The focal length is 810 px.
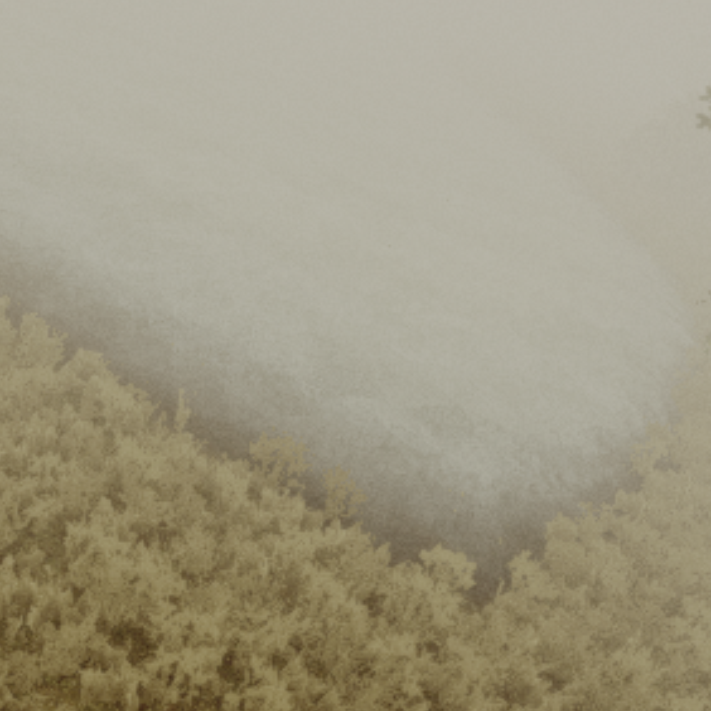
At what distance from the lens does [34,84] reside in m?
20.5

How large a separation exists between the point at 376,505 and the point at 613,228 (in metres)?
21.0

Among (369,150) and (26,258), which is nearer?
(26,258)

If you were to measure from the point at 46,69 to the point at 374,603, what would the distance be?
19.9 meters

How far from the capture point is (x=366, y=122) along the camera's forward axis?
32197 mm

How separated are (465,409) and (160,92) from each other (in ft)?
55.4

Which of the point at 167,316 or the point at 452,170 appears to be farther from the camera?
the point at 452,170

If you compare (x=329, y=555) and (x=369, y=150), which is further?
(x=369, y=150)

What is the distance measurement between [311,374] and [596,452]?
4622 mm

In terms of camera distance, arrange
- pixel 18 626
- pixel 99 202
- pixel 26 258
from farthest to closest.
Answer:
pixel 99 202 → pixel 26 258 → pixel 18 626

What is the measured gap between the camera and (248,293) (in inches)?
544

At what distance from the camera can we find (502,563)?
31.4ft

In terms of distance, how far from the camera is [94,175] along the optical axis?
53.1 feet

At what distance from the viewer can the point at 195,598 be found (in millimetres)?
6535

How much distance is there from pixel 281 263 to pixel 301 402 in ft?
17.3

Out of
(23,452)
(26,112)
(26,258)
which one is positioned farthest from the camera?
(26,112)

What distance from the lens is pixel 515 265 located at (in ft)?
71.5

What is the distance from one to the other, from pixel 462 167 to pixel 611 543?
2172cm

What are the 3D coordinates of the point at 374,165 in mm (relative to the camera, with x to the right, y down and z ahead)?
(380, -5900, 26535)

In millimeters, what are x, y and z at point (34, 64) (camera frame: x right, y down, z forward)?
(-9125, -8176, 22327)
